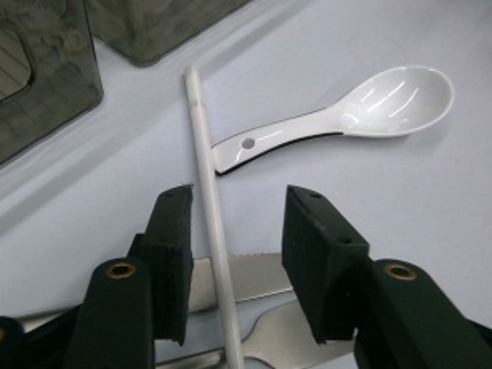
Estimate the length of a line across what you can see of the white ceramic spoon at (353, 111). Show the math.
Physical span ≈ 12.1 cm
Opposite edges: (228, 138), (452, 90)
Span in pixels = √((452 − 228)² + (138 − 90)²) = 229 px
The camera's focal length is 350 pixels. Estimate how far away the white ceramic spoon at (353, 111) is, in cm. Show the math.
Depth = focal length × physical span / span in pixels = 350 × 12.1 / 229 = 18.5 cm
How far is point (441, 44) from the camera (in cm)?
24.2
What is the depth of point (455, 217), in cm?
16.9
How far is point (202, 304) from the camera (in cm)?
13.8
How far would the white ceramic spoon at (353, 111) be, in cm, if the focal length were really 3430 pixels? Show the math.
Depth = focal length × physical span / span in pixels = 3430 × 12.1 / 229 = 181.2 cm
